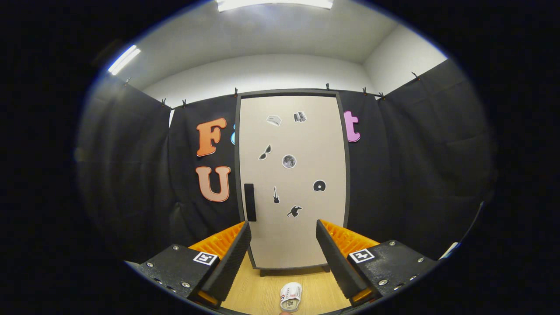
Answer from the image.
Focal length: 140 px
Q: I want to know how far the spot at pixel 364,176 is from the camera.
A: Approximately 1029 mm
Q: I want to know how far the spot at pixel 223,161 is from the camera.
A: Approximately 1012 mm
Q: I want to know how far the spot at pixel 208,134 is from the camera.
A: Approximately 1023 mm
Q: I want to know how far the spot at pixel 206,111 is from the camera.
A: Approximately 1035 mm
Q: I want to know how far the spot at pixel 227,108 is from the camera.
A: Approximately 1033 mm
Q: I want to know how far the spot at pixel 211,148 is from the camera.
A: Approximately 1018 mm
